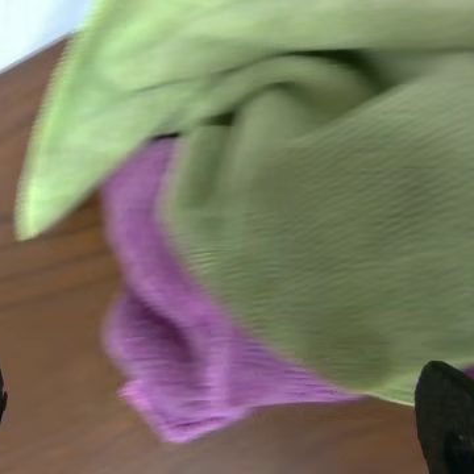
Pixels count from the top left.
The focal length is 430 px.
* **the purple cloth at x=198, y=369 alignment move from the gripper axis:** 0.1 in to the left, 1.7 in down
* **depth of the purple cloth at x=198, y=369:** 6.4 in
